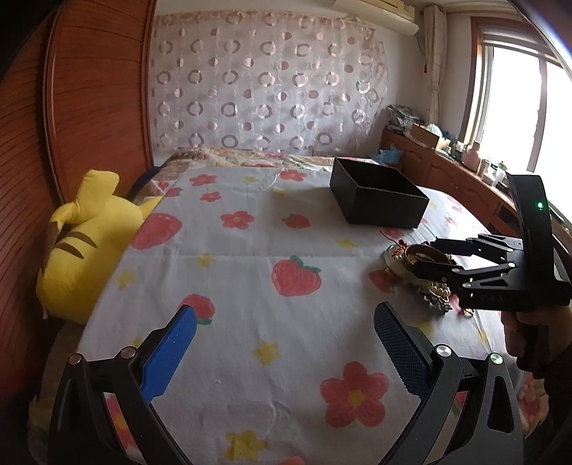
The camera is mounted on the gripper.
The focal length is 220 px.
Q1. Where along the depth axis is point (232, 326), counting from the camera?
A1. Depth: 163 mm.

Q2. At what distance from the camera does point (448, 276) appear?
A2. Approximately 152 mm.

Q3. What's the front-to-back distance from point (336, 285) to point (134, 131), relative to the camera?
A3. Point (134, 131) is 592 mm farther back.

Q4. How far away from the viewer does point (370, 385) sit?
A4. Looks like 130 mm.

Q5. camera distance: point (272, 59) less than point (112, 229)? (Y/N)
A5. N.

